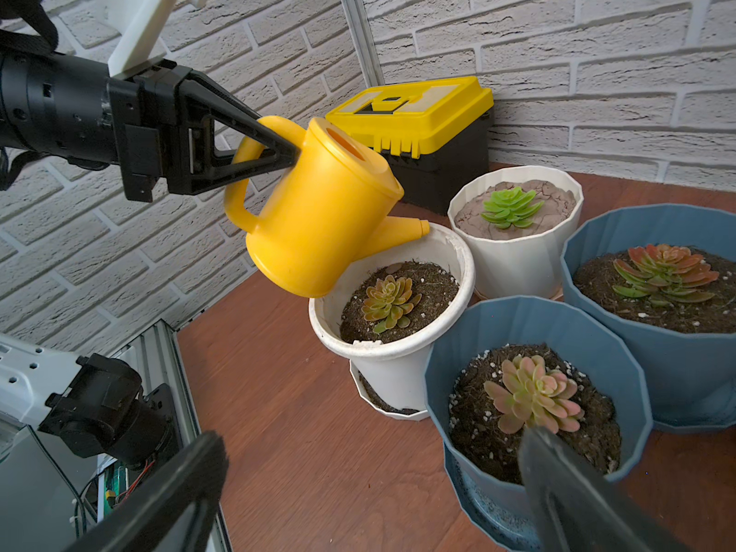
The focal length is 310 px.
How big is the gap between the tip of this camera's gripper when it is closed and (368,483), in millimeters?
271

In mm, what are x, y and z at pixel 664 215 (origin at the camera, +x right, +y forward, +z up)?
(266, 270, 50)

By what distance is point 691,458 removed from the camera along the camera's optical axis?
240mm

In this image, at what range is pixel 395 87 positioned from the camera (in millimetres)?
670

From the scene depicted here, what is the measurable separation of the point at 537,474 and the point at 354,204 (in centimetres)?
19.6

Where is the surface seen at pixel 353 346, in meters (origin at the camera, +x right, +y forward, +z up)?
(-0.012, 0.254, -0.053)

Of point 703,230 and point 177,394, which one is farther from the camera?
point 177,394

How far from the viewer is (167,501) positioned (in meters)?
0.073

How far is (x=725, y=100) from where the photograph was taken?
387mm

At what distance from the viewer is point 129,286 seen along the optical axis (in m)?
0.658

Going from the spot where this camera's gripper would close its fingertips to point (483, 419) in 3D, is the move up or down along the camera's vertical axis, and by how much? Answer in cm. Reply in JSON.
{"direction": "down", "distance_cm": 5.7}

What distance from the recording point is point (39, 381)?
1.174ft

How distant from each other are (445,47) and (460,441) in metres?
0.645

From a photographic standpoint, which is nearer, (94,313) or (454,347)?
(454,347)

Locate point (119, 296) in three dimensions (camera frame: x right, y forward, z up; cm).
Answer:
(-51.2, 65.3, -3.8)

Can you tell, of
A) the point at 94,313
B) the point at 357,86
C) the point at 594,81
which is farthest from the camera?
the point at 357,86

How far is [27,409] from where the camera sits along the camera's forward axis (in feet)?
1.149

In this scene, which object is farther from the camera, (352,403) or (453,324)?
(352,403)

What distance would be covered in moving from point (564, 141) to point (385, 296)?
0.469 meters

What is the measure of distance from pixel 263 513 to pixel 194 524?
318mm

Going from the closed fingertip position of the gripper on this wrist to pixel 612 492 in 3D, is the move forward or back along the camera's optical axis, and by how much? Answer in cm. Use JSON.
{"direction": "back", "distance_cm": 3.1}

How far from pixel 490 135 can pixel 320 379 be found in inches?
21.81

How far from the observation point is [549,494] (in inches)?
3.12

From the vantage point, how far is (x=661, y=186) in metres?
0.457

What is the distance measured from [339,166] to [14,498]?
2.250ft

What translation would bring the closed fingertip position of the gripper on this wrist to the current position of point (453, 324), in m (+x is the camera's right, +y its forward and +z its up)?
(0.069, 0.163, 0.012)

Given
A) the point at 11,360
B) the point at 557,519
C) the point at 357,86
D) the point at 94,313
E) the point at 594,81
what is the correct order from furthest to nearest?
the point at 357,86
the point at 94,313
the point at 594,81
the point at 11,360
the point at 557,519
